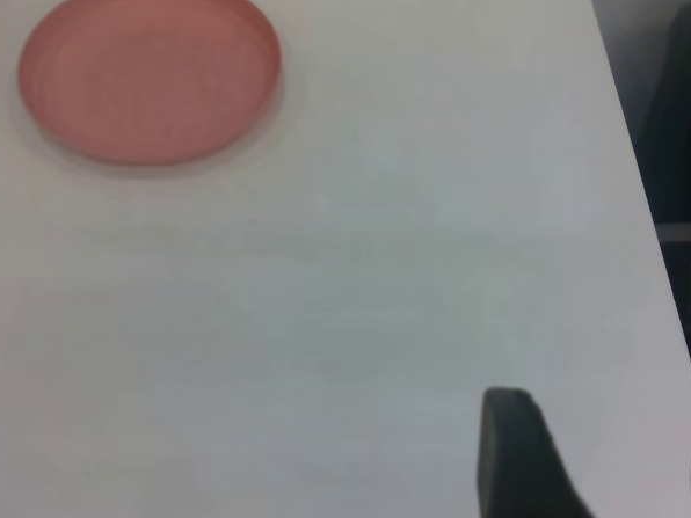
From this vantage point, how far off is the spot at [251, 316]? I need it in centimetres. 47.0 centimetres
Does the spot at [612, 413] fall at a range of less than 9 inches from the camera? no
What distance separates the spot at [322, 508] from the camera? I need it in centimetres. 40.8 centimetres
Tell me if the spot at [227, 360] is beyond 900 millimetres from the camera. no
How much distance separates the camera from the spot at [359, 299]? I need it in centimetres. 48.1 centimetres
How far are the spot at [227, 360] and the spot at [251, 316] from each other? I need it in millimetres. 34 millimetres
